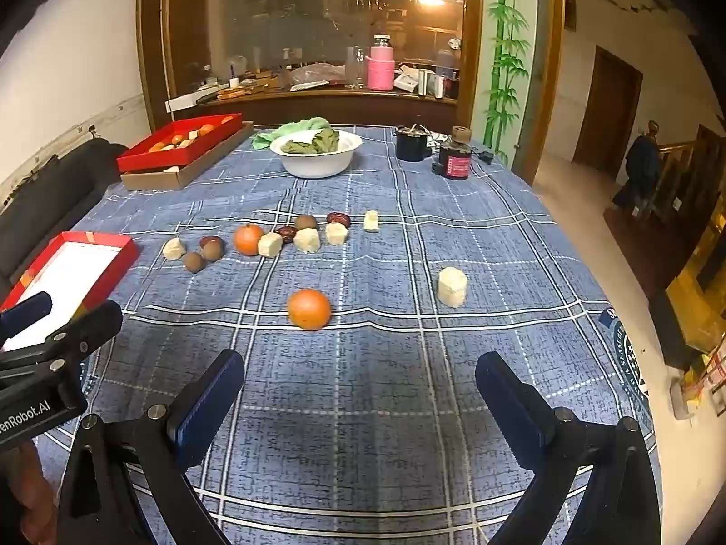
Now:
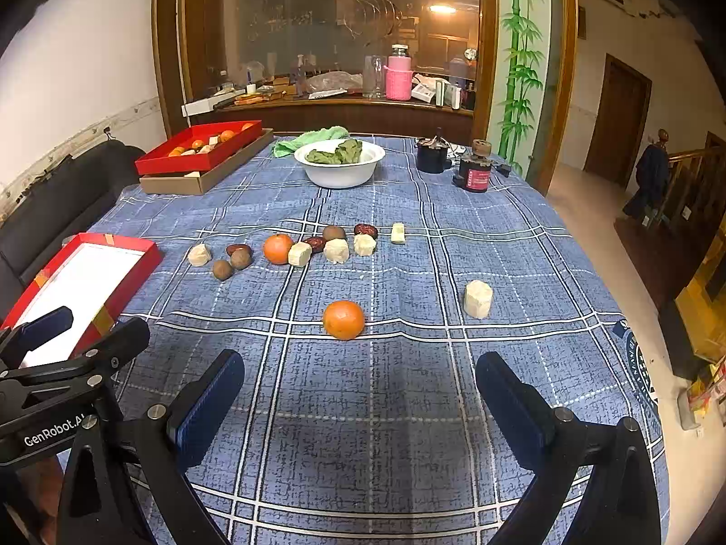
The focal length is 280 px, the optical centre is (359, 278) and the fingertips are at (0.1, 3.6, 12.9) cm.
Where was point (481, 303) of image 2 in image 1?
[454, 290]
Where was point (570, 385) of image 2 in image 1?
[553, 377]
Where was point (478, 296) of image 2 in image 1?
[451, 284]
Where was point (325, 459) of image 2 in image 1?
[289, 453]
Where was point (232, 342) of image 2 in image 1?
[201, 334]
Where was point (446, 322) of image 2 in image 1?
[419, 311]
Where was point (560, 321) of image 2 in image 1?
[542, 310]
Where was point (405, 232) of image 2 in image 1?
[380, 220]
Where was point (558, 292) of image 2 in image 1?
[540, 279]
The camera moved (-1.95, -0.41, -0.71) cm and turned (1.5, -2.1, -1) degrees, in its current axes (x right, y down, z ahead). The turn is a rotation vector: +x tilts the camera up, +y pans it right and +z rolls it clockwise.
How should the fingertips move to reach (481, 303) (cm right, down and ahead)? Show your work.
Same point in image 1: (454, 290)
Lens distortion: too large to triangulate
Depth by eye ≈ 23.2 cm
Right of the camera ≈ 10.9 cm
Down from the camera ≈ 2.2 cm
Offset = (right, down, depth) - fingertips = (10.9, 2.2, 23.2) - (0.1, 3.6, 12.9) = (10.8, -1.4, 10.3) cm
Is that point where the fingertips would close? no
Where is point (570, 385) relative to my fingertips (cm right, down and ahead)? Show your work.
Same point in image 1: (553, 377)
Lens distortion: too large to triangulate
Depth by eye ≈ 17.8 cm
Right of the camera ≈ 18.5 cm
Down from the camera ≈ 9.4 cm
Offset = (right, down, depth) - fingertips = (18.5, 9.4, 17.8) - (0.1, 3.6, 12.9) = (18.4, 5.8, 4.9) cm
Is that point where the fingertips would close? no
